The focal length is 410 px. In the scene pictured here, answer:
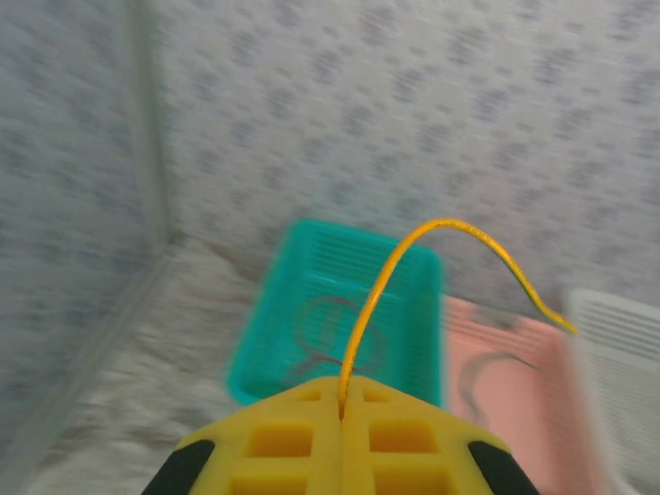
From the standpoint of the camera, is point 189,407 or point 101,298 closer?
point 189,407

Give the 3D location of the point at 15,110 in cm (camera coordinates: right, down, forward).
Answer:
(-32.0, -13.8, 40.1)

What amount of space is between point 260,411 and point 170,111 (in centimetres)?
66.1

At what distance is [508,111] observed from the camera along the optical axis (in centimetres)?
55.6

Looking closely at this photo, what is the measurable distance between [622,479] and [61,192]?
74.1 centimetres

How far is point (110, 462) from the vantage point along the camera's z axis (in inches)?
18.66

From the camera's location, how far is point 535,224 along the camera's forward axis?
2.172 feet

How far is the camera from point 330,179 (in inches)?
26.36

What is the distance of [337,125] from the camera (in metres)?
0.608

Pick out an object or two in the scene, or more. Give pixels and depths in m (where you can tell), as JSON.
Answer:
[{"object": "teal basket", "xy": [258, 345], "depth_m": 0.539}, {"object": "separate yellow cable", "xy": [413, 239]}]

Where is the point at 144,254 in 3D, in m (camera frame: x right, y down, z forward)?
(-0.351, 0.011, 0.745)

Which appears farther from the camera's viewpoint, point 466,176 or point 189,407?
point 466,176

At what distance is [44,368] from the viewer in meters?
0.535

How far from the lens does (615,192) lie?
605 mm

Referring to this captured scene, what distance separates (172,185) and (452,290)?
0.557m

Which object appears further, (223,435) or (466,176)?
(466,176)

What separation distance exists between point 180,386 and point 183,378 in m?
0.011

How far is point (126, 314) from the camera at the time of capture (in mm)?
635
